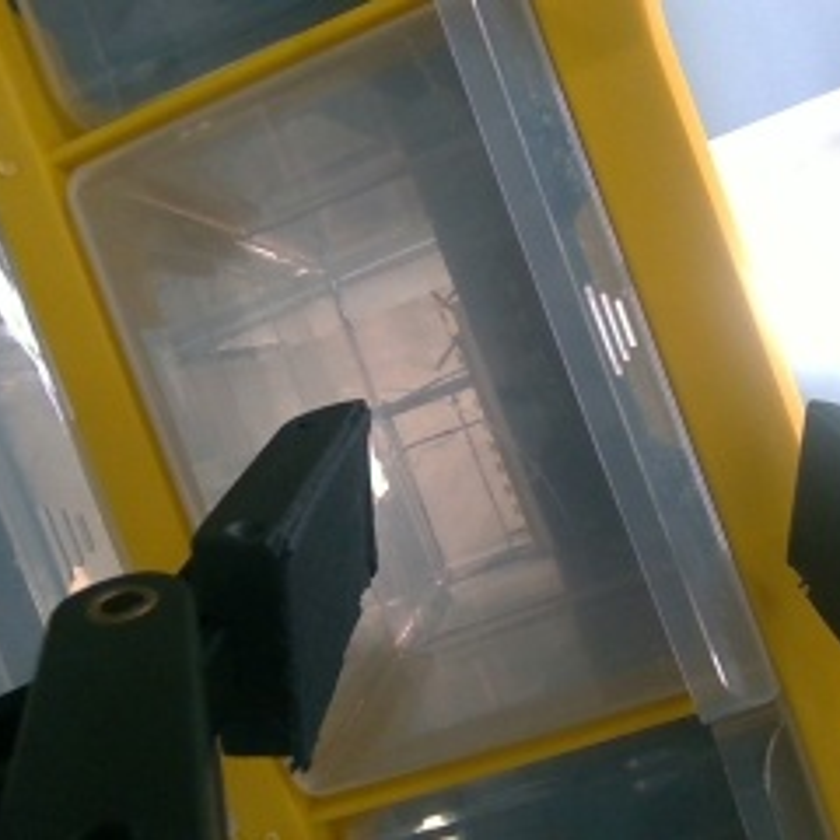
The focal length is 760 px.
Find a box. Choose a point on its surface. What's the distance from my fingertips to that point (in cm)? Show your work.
Where the fingertips would meet: at (576, 463), depth ≈ 11.2 cm
Box: at (351, 173), depth ≈ 12.7 cm
Ahead = object depth - fingertip depth = 12.7 - 11.2 = 1.5 cm
Right of the fingertips ≈ -3.6 cm
Down from the fingertips ≈ -4.8 cm
Distance = sqrt(ahead^2 + right^2 + down^2) = sqrt(1.5^2 + (-3.6)^2 + (-4.8)^2) = 6.2 cm
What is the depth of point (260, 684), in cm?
7.2
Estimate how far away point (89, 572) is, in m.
0.13
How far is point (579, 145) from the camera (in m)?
0.11
